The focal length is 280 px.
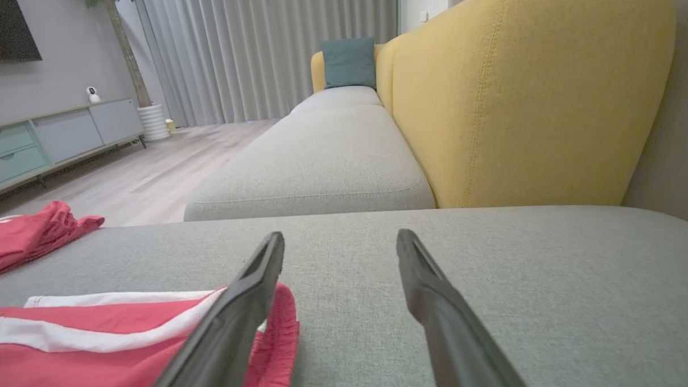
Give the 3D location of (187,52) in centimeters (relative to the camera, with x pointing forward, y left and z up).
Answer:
(346.5, 190.8, 171.6)

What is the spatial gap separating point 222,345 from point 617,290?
0.31 metres

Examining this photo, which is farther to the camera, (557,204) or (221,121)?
(221,121)

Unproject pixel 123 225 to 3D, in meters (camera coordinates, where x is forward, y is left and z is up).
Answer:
(1.276, 1.046, -0.148)

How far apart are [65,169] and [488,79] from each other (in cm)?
323.6

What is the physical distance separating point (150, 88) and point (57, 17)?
3.558 feet

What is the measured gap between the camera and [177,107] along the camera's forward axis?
3.72 m

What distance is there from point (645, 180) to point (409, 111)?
1.997 ft

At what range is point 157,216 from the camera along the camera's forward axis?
4.334 ft

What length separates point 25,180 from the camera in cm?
172.6

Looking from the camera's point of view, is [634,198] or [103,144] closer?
[634,198]

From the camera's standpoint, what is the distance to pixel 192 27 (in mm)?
3356

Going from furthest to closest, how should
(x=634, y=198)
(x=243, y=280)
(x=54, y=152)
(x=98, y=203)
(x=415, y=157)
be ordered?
1. (x=54, y=152)
2. (x=98, y=203)
3. (x=415, y=157)
4. (x=634, y=198)
5. (x=243, y=280)

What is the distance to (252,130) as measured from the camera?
314.3 centimetres

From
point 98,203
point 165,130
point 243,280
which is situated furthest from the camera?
point 165,130

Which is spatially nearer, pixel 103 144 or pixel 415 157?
pixel 415 157

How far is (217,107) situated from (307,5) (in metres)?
1.64

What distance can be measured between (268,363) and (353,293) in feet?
0.31

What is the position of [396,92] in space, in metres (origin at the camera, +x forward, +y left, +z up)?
(1.288, -0.234, 0.445)

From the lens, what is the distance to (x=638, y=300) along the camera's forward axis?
0.703 feet

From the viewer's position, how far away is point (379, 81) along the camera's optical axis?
7.421 ft

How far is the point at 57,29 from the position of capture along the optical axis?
7.634 feet

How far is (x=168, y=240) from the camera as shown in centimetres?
37.5
